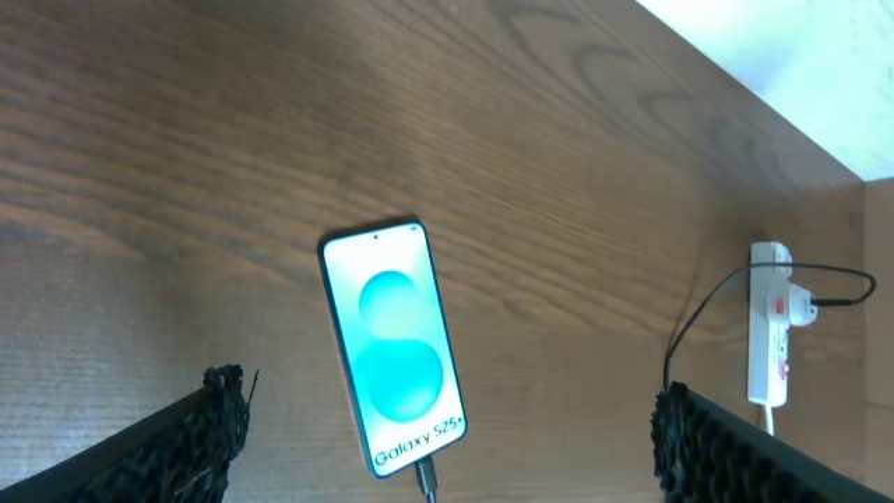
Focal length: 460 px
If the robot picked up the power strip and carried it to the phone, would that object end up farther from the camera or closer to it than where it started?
Closer

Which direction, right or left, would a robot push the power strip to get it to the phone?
Left

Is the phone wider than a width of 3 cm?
Yep

